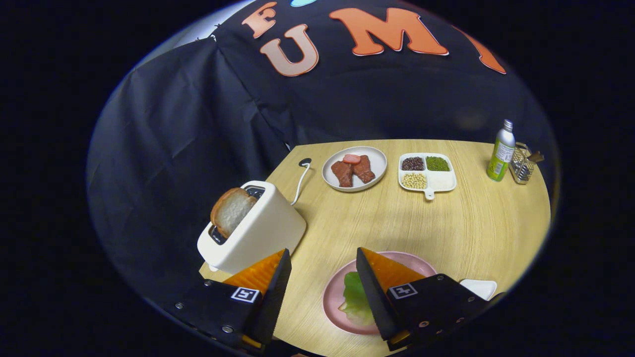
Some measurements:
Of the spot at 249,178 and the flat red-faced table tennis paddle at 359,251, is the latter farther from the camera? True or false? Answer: Not in view
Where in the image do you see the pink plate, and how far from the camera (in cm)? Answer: 333,292, 23.0 centimeters
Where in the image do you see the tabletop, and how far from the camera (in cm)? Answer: 446,228, 25.6 centimeters
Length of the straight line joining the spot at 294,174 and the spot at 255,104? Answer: 65.1 centimeters
